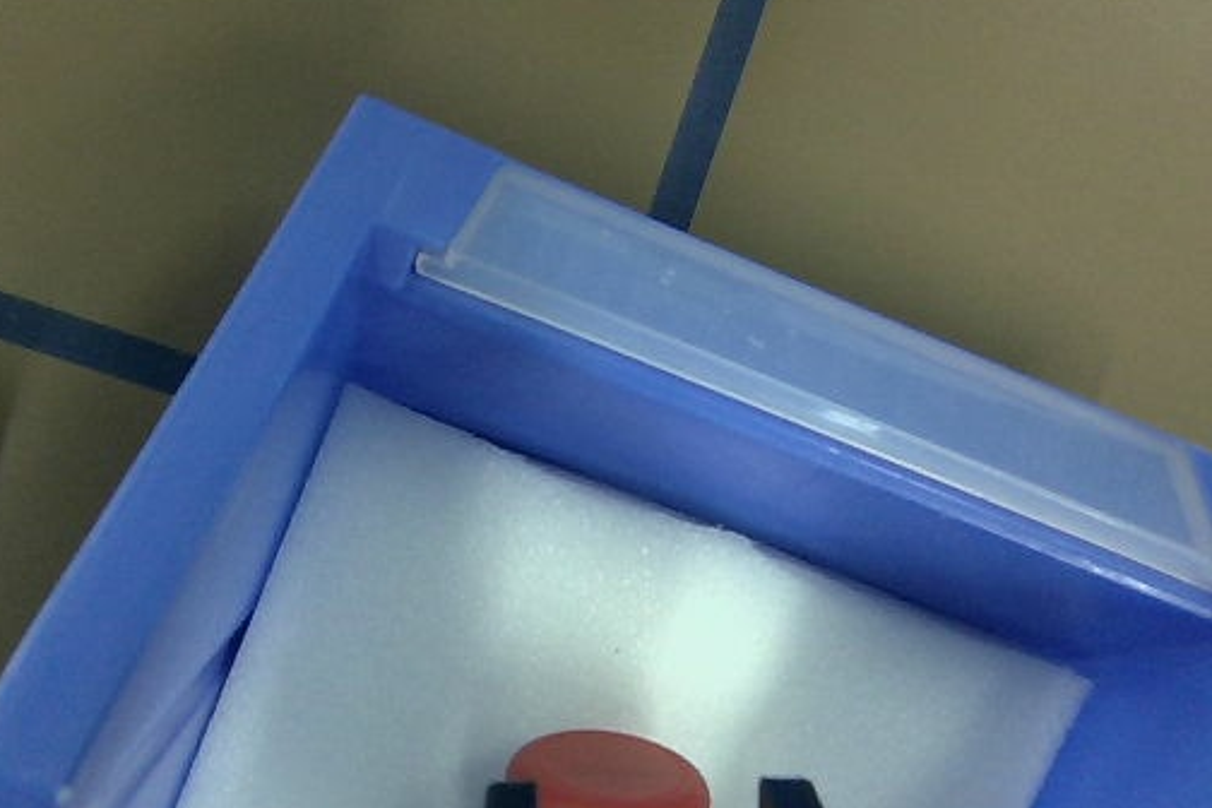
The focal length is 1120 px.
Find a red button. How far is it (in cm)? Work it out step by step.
Position in the image: (599, 780)
Opposite edges: (508, 779), (705, 782)
Span in the image = sqrt((705 - 508)**2 + (782 - 779)**2) = 197 px
Physical span ~ 3.7 cm
Depth = focal length * physical span / span in the image = 1120 * 3.7 / 197 = 21.0 cm
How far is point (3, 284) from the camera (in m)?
0.241
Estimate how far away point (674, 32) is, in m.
0.250
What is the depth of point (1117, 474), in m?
0.211
